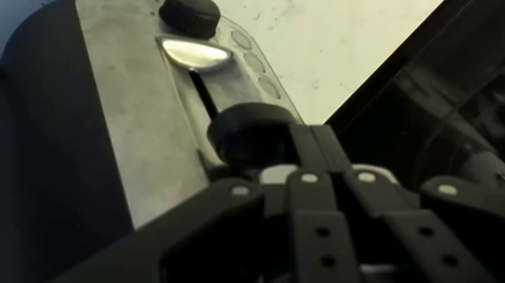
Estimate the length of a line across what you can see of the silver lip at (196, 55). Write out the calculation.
Physical size ≈ 3.2 cm
Endpoints: (160, 49), (228, 62)
Apparent size = √((228 - 160)² + (62 - 49)²) = 69 px
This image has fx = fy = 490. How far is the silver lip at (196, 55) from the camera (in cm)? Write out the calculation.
Depth = focal length · physical size / apparent size = 490 · 3.2 / 69 = 22.7 cm
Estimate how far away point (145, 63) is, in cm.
20.5
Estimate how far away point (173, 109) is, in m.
0.189
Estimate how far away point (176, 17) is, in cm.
23.2
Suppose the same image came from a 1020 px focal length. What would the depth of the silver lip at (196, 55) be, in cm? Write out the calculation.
Depth = focal length · physical size / apparent size = 1020 · 3.2 / 69 = 47.3 cm
